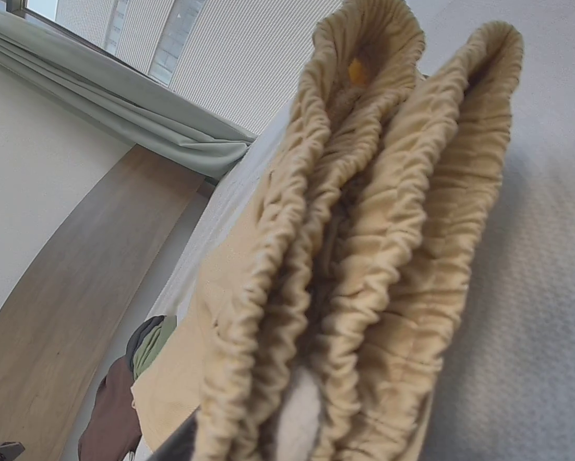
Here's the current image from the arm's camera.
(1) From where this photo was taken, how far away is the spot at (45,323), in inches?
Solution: 26.1 inches.
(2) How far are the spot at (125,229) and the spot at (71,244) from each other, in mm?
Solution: 219 millimeters.
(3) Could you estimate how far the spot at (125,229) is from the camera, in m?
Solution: 0.978 meters.
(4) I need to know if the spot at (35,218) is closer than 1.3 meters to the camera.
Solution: Yes.
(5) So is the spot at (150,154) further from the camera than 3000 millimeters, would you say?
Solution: No.
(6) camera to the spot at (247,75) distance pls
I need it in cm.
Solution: 102.8 centimeters.
